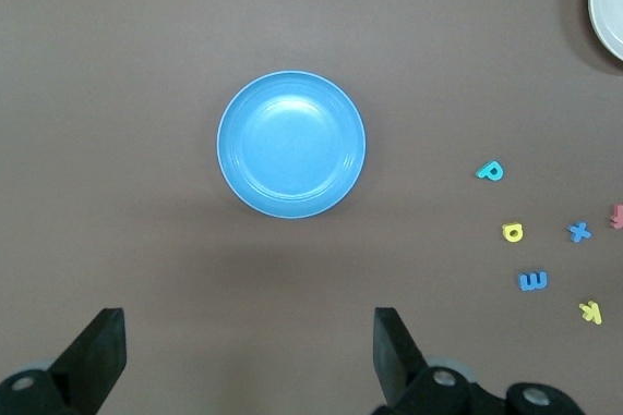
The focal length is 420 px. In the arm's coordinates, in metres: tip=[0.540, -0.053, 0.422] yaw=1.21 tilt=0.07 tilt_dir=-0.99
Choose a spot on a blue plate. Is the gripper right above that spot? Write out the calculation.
Blue plate: at (291, 137)
Spot straight below the gripper: (283, 158)
Gap right in the image ≈ 0.012 m
Gap up in the image ≈ 0.028 m
Image right, in the arm's axes = (cos(yaw), sin(yaw)) = (cos(1.21), sin(1.21)) = (0.353, 0.936)
Image up, in the arm's axes = (-sin(yaw), cos(yaw)) = (-0.936, 0.353)
Move = gap right · image right + gap up · image up = 0.012 · (0.353, 0.936) + 0.028 · (-0.936, 0.353) = (-0.022, 0.021) m
Target = tip + move = (0.540, -0.053) + (-0.022, 0.021) = (0.518, -0.032) m
Length of the move = √((-0.022)² + 0.021²) = 0.030 m
Lined up (within 0.02 m)? 0.030 ≥ 0.02, so no
